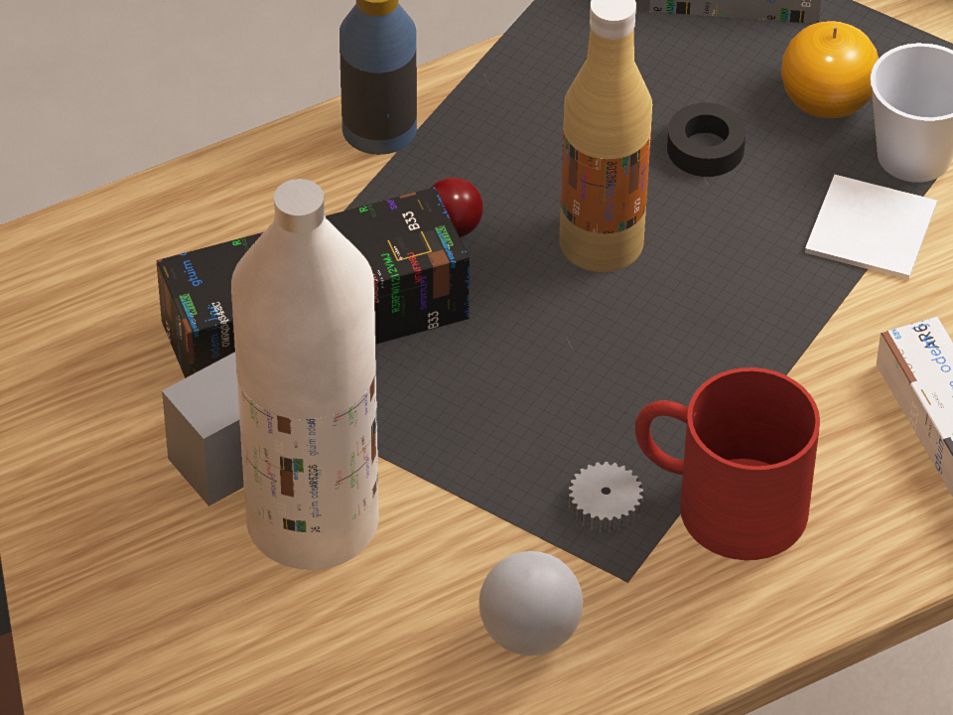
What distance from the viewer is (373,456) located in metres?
2.362

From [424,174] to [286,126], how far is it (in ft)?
0.366

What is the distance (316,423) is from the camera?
2289 millimetres

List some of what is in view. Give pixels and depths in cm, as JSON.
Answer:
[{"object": "bottle", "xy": [606, 147], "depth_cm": 247.8}, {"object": "ball", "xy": [461, 204], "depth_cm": 256.3}]

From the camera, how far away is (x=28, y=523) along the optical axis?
2426 mm

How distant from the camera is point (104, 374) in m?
2.510

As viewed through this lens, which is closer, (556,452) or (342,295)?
(342,295)

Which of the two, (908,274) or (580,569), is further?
(908,274)

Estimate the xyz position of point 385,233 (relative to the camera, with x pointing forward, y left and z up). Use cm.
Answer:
(250.8, 6.2, 8.5)

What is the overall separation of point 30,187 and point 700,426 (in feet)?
4.808

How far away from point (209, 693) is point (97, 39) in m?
1.642

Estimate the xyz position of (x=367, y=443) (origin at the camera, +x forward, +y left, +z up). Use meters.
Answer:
(2.339, 0.069, -0.055)

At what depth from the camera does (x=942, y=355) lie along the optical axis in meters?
2.482

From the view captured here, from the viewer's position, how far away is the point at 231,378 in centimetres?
241.5

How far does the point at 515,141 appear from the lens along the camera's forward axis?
2656mm

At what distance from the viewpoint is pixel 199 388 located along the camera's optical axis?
2409mm

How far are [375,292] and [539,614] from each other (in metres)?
0.291
